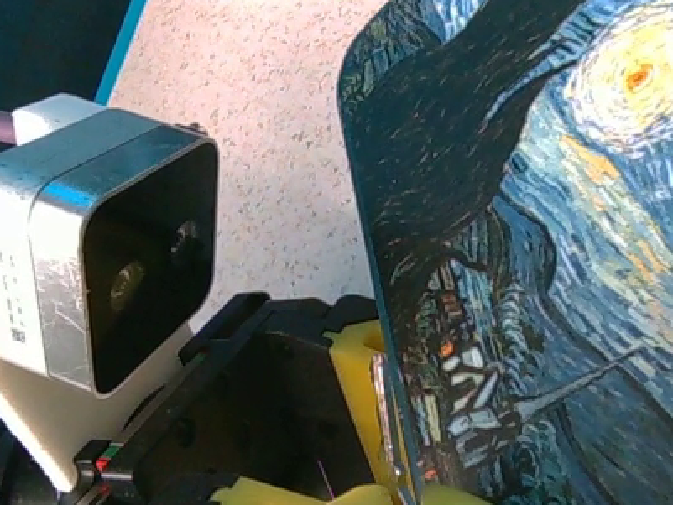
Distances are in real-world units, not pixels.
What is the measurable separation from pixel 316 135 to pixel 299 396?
16.0 cm

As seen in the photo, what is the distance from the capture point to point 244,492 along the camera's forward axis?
0.12m

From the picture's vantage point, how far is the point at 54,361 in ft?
0.40

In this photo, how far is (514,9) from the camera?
134 millimetres

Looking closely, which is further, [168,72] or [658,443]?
[168,72]

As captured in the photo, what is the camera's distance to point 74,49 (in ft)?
2.08

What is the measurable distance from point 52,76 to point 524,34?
59.1 centimetres

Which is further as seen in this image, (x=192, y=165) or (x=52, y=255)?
(x=192, y=165)

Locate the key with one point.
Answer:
(386, 418)

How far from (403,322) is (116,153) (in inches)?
2.40

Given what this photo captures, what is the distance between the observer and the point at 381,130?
0.16 meters

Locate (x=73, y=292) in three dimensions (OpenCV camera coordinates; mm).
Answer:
(-43, 7, 112)

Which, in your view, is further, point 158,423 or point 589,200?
point 158,423

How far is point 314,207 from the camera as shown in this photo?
0.948 ft

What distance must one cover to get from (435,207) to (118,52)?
565 millimetres

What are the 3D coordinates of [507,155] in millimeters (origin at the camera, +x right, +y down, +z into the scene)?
(32, -18, 122)

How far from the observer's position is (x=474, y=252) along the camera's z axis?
0.396 ft

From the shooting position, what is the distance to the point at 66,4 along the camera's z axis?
618mm
